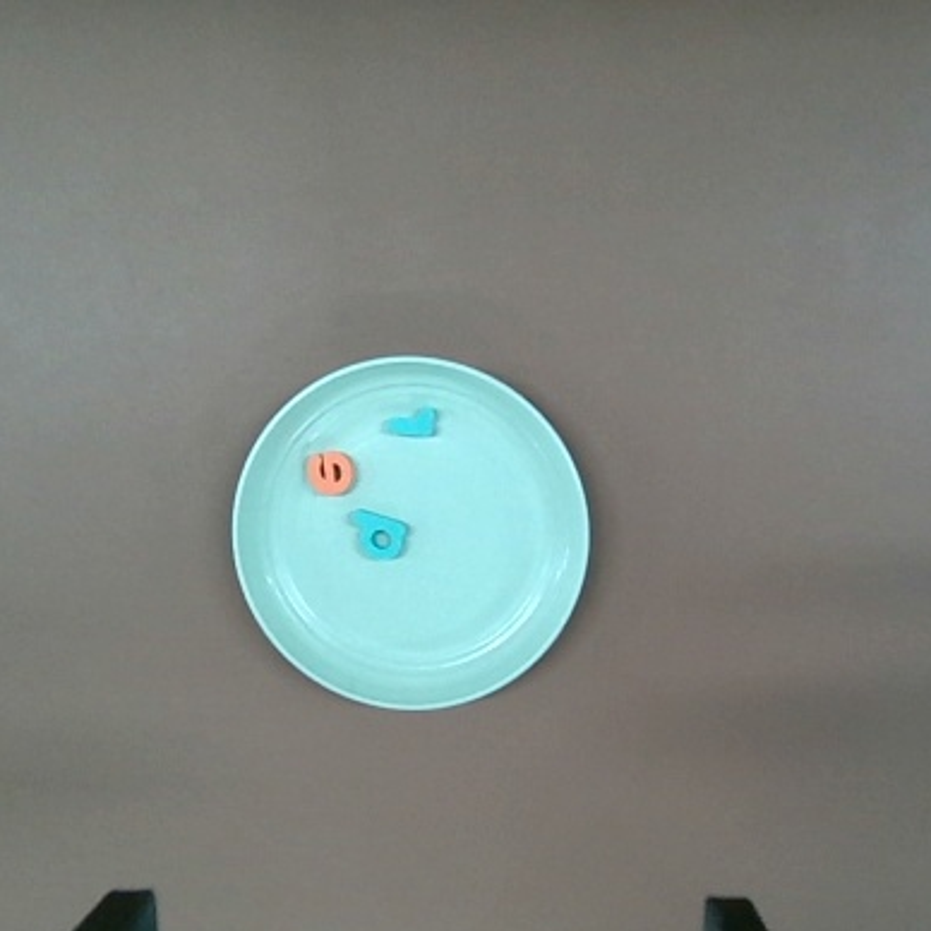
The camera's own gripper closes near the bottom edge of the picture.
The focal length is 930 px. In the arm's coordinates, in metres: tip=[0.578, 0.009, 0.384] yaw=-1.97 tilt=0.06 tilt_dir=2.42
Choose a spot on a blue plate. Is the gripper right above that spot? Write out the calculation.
Blue plate: at (423, 613)
Where the gripper would land: (487, 570)
Offset right in the image ~ -0.038 m
Offset up in the image ~ -0.025 m
Image right, in the arm's axes = (cos(yaw), sin(yaw)) = (cos(-1.97), sin(-1.97)) = (-0.389, -0.921)
Image up, in the arm's axes = (-sin(yaw), cos(yaw)) = (0.921, -0.389)
Move = offset right * image right + offset up * image up = -0.038 * (-0.389, -0.921) + (-0.025) * (0.921, -0.389) = (-0.008, 0.045) m
New position = tip + move = (0.578, 0.009) + (-0.008, 0.045) = (0.570, 0.054) m
Length of the move = sqrt((-0.008)**2 + 0.045**2) = 0.046 m
Lined up (within 0.02 m)? 0.046 >= 0.02, so no
